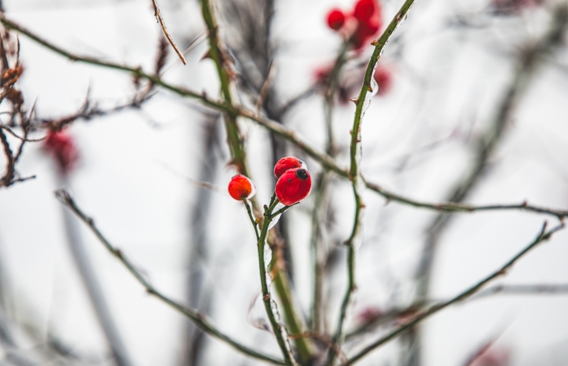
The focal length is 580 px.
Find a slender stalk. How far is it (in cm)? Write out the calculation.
Location: (324, 189)
Edges: (312, 328), (345, 40)
Size in the image = sqrt((345 - 312)^2 + (328 - 40)^2) = 290 px
Physical size ≈ 13.4 cm
Depth = focal length * physical size / size in the image = 580 * 13.4 / 290 = 26.8 cm
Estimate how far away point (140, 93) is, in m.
0.213
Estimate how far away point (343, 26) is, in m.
0.288
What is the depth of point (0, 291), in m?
0.381
